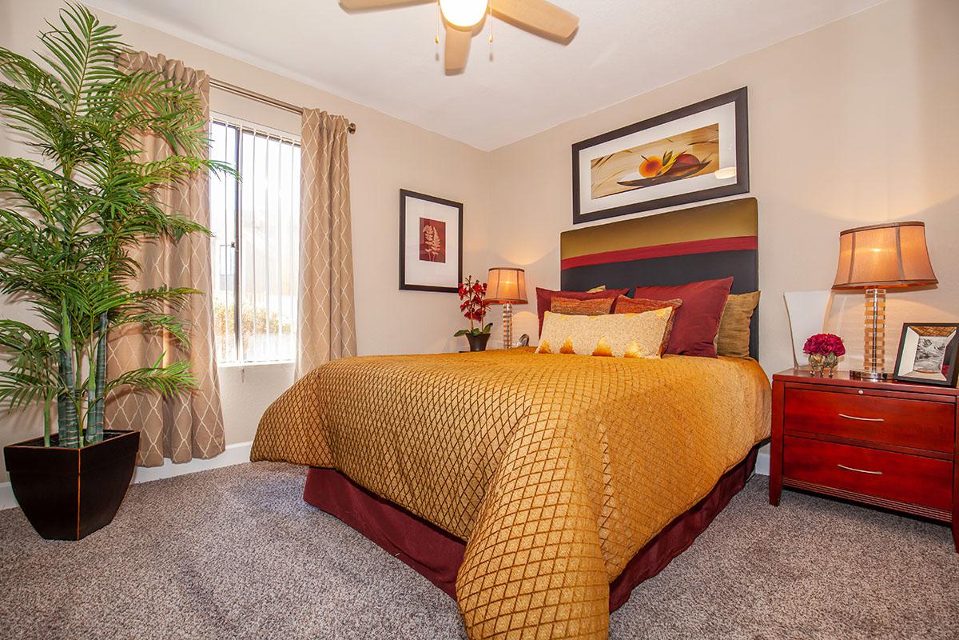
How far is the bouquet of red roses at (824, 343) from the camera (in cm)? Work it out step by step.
Edge pixels: (803, 346), (845, 348)
True size ≈ 21.0 cm
Apparent size = sqrt((845 - 803)^2 + (348 - 346)^2) = 42 px
Focal length ≈ 430 px
Depth = focal length * true size / apparent size = 430 * 21.0 / 42 = 215.0 cm
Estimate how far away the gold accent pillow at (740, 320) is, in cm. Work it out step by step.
Edge pixels: (742, 293), (730, 357)
True size ≈ 38.1 cm
Apparent size = sqrt((742 - 730)^2 + (357 - 293)^2) = 65 px
Depth = focal length * true size / apparent size = 430 * 38.1 / 65 = 252.0 cm
